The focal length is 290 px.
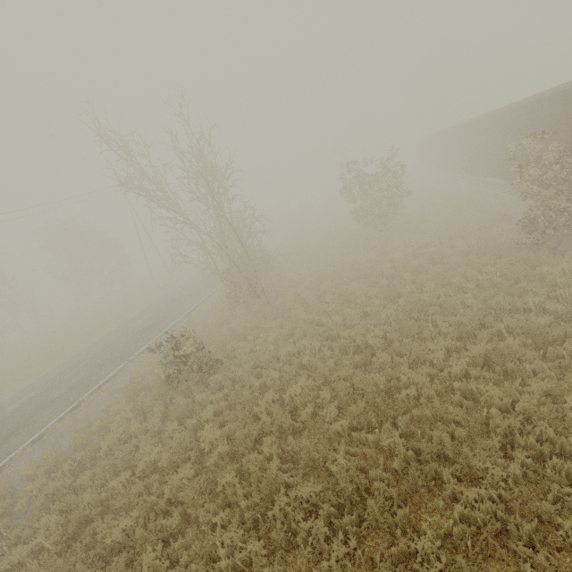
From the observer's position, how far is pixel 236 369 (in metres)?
10.7

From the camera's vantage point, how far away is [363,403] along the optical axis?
21.8ft

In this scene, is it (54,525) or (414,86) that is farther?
(414,86)

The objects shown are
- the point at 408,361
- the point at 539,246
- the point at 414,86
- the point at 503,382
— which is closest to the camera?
the point at 503,382

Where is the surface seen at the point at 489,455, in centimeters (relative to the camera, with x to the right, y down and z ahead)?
(362, 301, 509)

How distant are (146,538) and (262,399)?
3945 millimetres

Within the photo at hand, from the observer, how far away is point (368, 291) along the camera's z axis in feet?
40.6

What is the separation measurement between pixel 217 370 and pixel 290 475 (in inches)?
223

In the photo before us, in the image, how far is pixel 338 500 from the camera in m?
5.24

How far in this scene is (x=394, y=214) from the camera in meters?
19.4

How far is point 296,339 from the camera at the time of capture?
11.2 m

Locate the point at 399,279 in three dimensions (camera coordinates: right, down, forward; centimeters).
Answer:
(502, -30, 1271)

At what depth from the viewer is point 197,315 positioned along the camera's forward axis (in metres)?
18.4

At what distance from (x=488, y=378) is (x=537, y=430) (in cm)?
153

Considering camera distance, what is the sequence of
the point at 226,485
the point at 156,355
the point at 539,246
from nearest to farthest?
the point at 226,485, the point at 539,246, the point at 156,355

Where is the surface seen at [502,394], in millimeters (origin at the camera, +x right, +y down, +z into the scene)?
(4375, 2192, 5773)

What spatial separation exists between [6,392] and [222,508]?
18538 mm

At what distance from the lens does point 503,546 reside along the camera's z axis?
4.11m

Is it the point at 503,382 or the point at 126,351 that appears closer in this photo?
the point at 503,382

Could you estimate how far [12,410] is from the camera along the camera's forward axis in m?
13.5

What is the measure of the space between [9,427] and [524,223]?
72.9 ft

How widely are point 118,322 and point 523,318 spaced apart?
2576 cm
